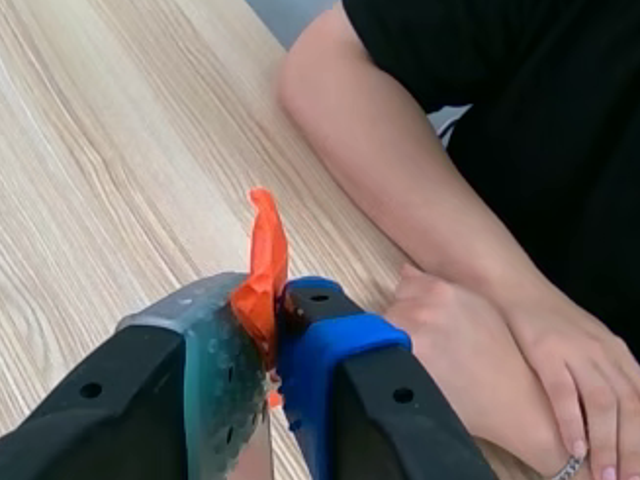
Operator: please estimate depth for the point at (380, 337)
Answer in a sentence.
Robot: The depth is 10.2 cm.
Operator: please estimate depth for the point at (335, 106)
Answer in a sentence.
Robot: The depth is 59.2 cm.
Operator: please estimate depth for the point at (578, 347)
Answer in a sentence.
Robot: The depth is 47.9 cm.
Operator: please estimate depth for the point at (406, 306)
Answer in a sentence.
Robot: The depth is 49.3 cm.
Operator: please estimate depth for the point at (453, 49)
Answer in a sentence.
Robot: The depth is 57.8 cm.
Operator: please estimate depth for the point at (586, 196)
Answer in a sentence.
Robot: The depth is 57.5 cm.
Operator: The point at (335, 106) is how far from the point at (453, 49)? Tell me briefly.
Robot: Around 9.7 cm.
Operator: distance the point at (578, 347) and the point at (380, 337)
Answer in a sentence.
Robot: I get 41.2 cm.
